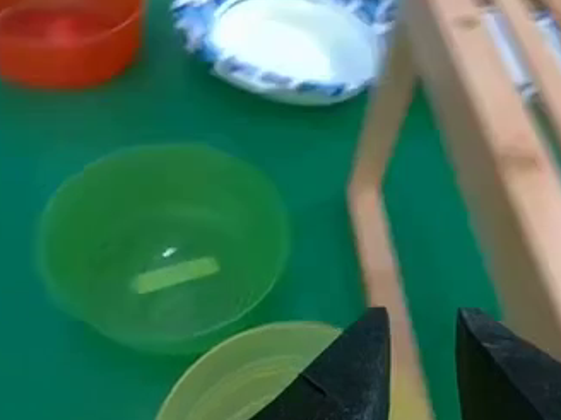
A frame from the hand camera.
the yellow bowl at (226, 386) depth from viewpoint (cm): 26.9
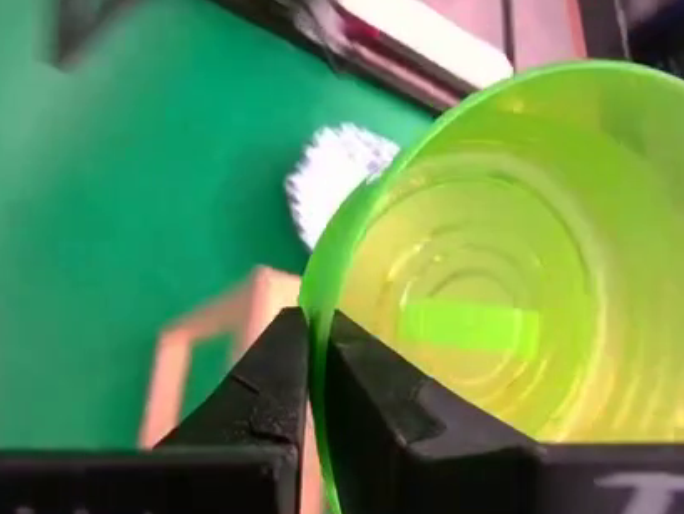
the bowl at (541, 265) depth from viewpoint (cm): 17.2
